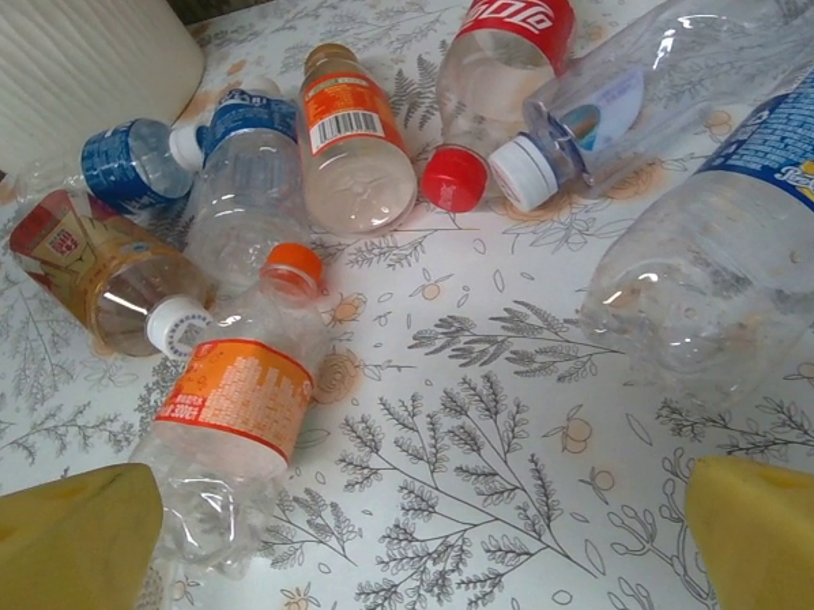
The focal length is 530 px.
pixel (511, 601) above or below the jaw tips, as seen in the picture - below
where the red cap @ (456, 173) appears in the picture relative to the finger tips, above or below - above
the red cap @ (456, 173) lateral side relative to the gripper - right
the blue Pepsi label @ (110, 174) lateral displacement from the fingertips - 0.213 m left
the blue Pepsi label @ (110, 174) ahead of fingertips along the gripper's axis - 0.298 m
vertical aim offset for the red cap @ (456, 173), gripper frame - 0.014 m up
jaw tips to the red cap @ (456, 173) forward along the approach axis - 0.174 m
